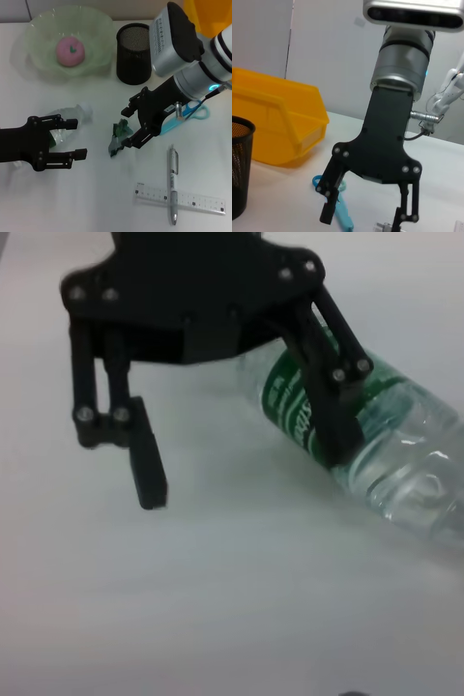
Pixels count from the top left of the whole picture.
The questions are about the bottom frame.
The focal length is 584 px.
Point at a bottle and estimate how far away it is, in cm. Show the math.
Position in the image: (393, 455)
Opposite edges: (365, 502), (438, 399)
Size in the image = √((438 - 365)² + (502 - 399)²) = 126 px
True size ≈ 5.7 cm
Distance = focal length · true size / size in the image = 584 · 5.7 / 126 = 26.4 cm
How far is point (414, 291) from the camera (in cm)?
39.5
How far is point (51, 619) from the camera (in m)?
0.27
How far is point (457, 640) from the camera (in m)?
0.25
